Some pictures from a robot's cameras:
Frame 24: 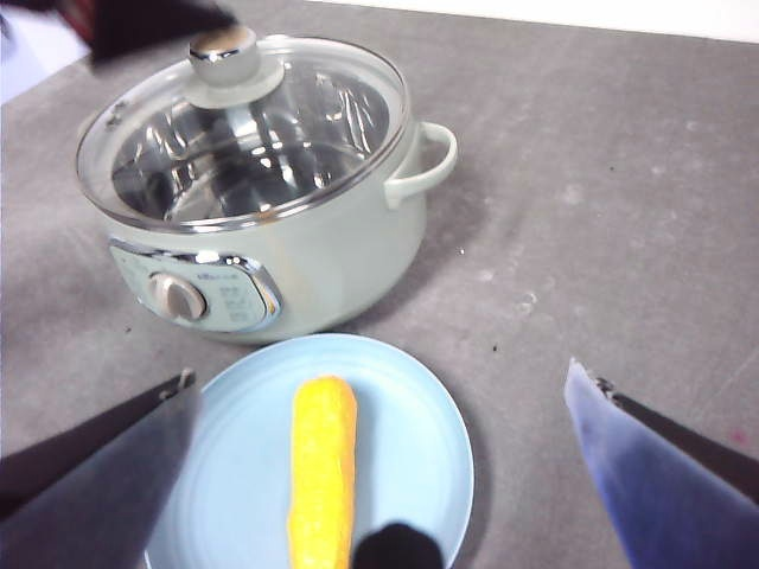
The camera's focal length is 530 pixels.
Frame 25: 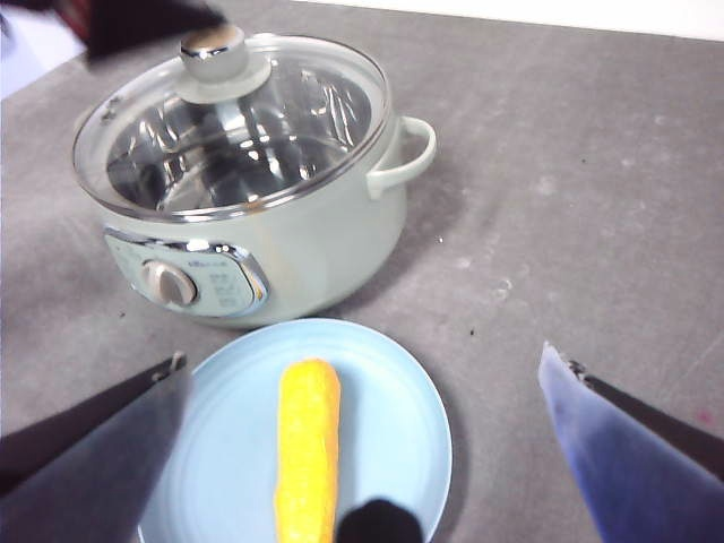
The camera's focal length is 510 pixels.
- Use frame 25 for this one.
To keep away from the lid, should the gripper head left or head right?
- Right.
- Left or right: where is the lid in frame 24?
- Left.
